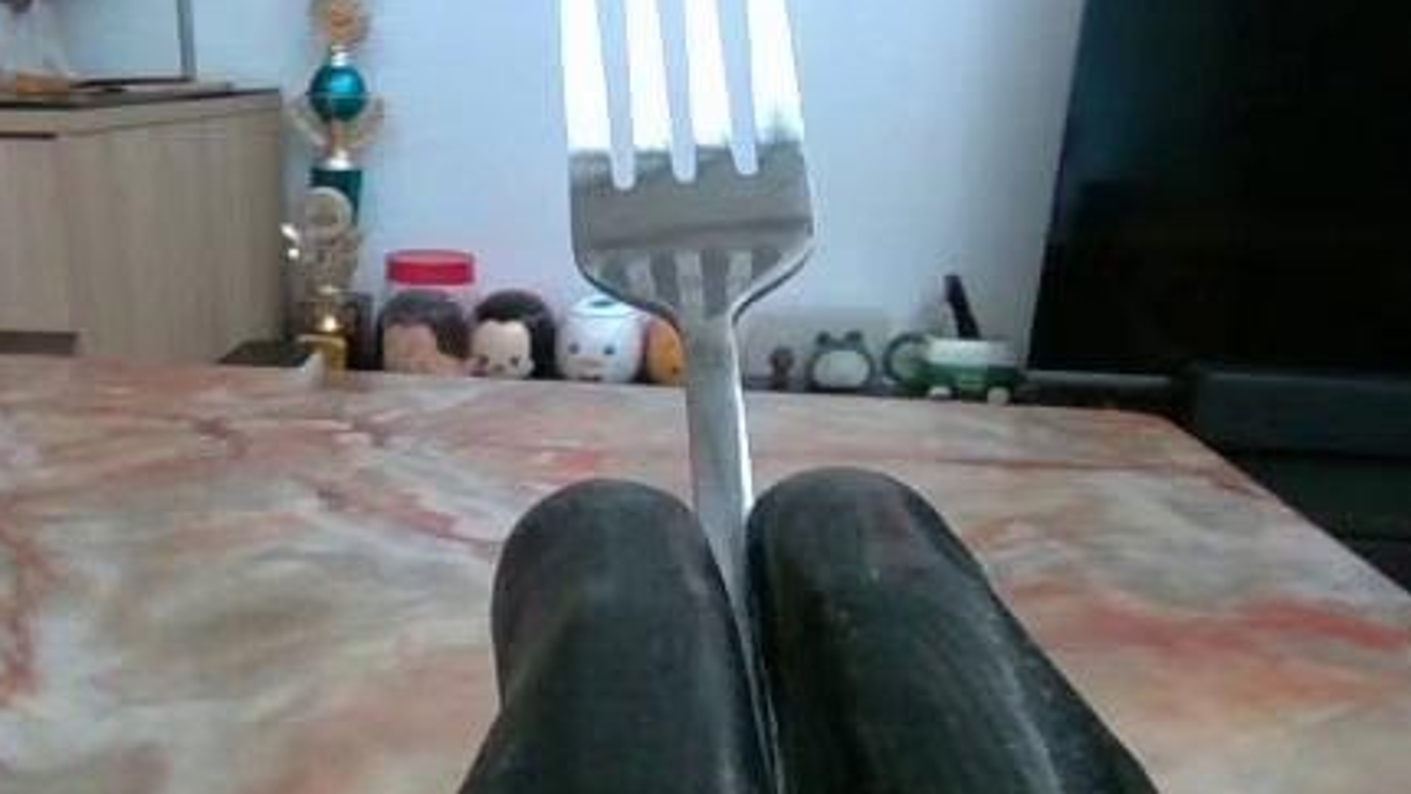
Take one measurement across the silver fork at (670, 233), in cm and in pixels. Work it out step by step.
Physical size: about 2.2 cm
Endpoints: (577, 243), (812, 219)
Size in pixels = sqrt((812 - 577)^2 + (243 - 219)^2) = 236 px
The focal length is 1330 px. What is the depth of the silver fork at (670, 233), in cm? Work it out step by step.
Depth = focal length * physical size / size in pixels = 1330 * 2.2 / 236 = 12.4 cm
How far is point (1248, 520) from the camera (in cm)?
67.0
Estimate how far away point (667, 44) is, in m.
0.126
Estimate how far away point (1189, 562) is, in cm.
61.0
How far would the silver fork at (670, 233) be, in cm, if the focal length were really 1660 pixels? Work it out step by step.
Depth = focal length * physical size / size in pixels = 1660 * 2.2 / 236 = 15.5 cm
